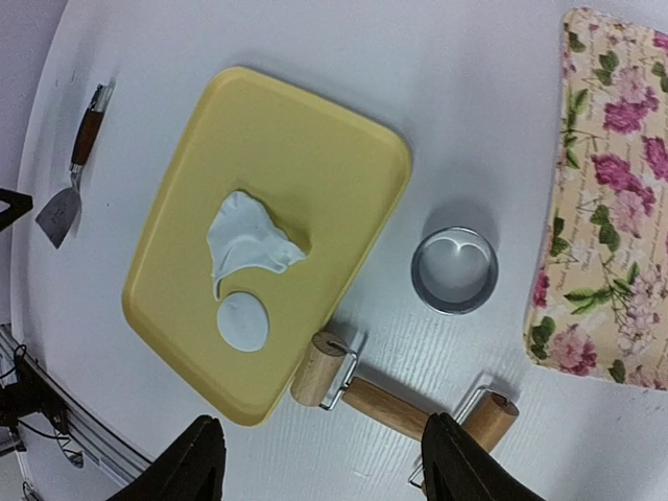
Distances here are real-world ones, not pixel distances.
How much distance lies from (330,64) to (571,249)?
0.25m

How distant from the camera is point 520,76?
236 millimetres

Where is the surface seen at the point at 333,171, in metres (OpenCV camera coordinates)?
(0.006, -0.065, 0.290)

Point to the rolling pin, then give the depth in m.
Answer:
[402,402], 0.262 m

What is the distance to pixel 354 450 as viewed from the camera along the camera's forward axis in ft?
0.97

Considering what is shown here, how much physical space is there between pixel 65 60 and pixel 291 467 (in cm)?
69.9

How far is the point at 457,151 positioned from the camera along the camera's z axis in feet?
0.84

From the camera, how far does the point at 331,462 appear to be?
304 millimetres

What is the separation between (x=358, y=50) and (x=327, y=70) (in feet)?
0.11

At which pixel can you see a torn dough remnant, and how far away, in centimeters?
(251, 238), 30.6 centimeters

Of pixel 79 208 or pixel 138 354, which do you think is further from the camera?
pixel 79 208

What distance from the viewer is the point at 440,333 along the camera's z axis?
0.27 m

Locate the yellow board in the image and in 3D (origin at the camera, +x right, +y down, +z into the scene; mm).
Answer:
(334, 157), at (7, -77, 289)

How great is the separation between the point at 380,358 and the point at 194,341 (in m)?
0.19

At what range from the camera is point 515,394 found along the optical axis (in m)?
0.25

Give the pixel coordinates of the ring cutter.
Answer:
(454, 271)

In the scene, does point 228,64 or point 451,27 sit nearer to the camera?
point 451,27

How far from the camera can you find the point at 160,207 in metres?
0.35

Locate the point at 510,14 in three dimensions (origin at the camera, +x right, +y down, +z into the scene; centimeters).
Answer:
(15.7, -20.2, 23.2)

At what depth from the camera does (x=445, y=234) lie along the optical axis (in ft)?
0.83

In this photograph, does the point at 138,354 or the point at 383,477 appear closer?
the point at 383,477
